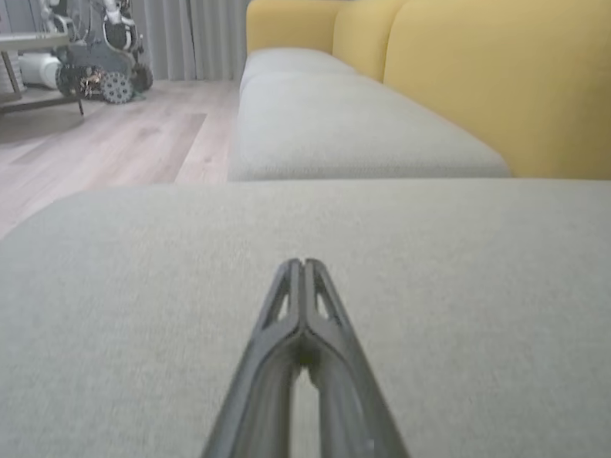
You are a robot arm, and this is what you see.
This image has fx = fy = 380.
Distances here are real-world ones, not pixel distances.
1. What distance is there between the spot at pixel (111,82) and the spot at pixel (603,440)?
298.8 centimetres.
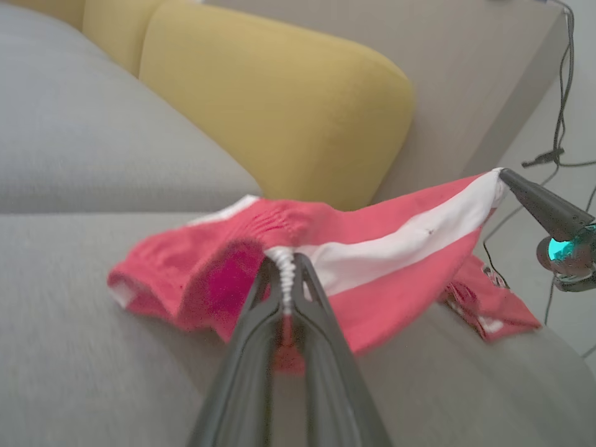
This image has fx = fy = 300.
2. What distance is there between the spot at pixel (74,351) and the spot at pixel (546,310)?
106.0 centimetres.
